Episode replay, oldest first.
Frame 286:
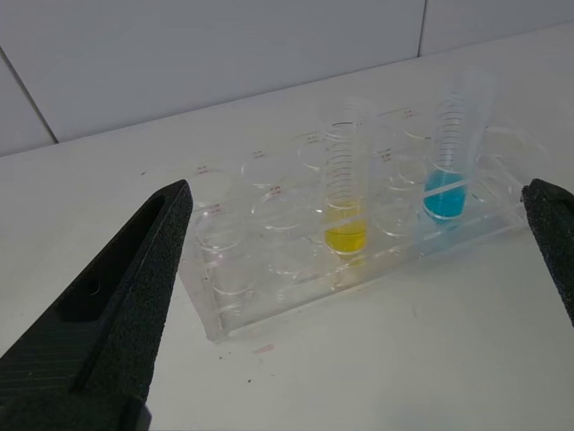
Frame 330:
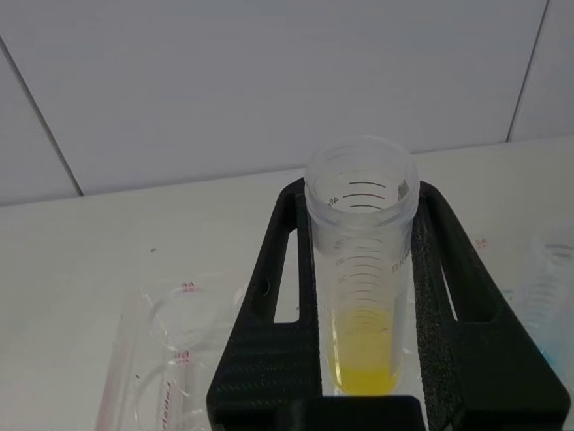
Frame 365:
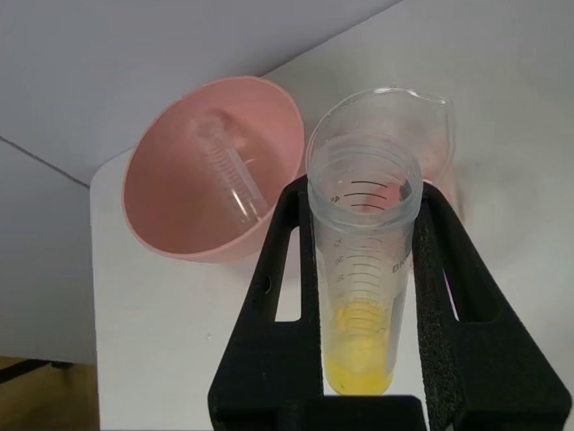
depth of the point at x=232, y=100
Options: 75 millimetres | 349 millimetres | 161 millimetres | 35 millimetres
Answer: 349 millimetres
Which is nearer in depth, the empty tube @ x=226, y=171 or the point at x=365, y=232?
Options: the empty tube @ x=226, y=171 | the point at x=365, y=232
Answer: the point at x=365, y=232
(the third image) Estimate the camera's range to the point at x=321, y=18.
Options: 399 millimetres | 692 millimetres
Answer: 399 millimetres
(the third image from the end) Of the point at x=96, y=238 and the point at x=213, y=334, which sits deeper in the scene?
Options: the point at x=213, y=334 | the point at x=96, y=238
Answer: the point at x=96, y=238
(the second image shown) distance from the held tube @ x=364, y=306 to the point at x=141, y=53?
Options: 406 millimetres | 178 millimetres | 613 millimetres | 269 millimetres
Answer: 269 millimetres
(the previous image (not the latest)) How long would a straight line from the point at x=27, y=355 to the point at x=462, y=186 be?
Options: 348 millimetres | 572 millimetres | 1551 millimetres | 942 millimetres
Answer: 348 millimetres
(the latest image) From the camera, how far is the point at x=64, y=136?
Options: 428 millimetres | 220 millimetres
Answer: 428 millimetres
